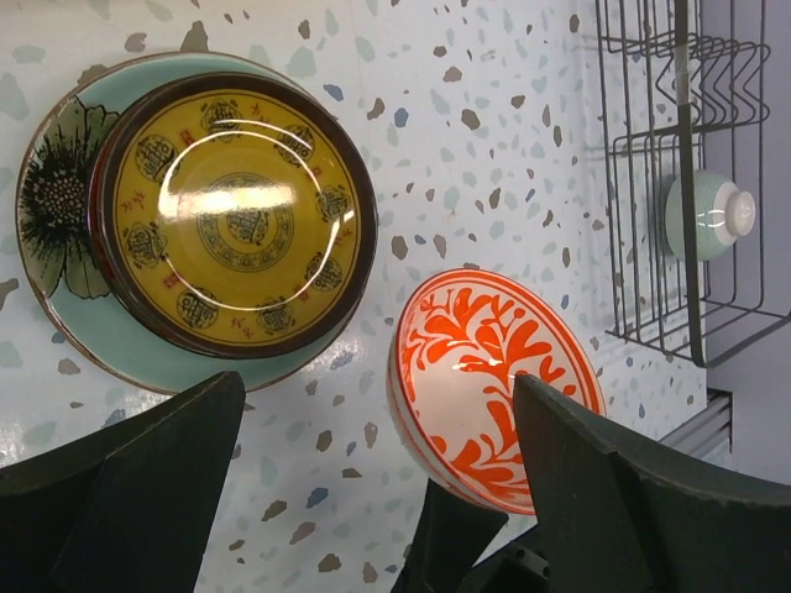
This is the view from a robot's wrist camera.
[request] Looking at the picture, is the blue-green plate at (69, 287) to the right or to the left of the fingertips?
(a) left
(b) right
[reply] a
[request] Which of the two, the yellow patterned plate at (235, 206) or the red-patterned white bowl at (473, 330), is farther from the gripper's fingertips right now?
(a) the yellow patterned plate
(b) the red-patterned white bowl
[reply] a
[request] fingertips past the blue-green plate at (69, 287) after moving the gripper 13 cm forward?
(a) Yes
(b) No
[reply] a
